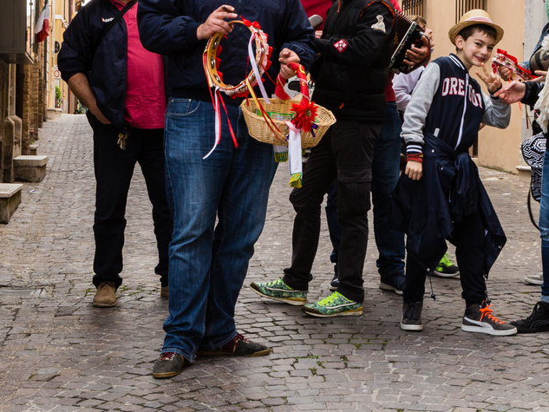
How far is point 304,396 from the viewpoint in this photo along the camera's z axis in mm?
4605

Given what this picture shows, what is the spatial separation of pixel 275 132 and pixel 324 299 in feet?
5.17

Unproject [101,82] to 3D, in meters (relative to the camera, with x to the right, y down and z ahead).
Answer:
(-0.93, -0.67, 6.25)

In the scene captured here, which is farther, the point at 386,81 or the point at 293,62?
the point at 386,81

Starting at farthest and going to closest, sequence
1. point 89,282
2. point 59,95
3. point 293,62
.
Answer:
point 59,95 → point 89,282 → point 293,62

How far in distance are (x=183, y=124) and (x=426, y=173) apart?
132cm

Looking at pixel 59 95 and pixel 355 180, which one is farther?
pixel 59 95

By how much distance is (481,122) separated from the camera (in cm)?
575

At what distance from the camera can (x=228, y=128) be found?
4915 mm

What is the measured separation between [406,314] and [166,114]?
1.67m

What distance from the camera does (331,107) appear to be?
591 cm

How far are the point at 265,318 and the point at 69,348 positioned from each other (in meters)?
1.10

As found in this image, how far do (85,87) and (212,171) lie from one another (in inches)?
68.0

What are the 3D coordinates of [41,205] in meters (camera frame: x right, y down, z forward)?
(-2.27, -0.02, 11.44)

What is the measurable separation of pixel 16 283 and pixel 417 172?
2.79m

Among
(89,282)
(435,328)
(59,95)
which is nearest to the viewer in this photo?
(435,328)

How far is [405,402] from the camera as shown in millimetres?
4514

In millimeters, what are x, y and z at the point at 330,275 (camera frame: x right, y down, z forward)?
(357, 432, 7235)

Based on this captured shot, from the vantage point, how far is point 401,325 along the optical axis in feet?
19.2

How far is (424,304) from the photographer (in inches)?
251

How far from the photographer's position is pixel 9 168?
43.0ft

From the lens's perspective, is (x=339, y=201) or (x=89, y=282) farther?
(x=89, y=282)

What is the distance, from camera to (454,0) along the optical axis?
55.6ft
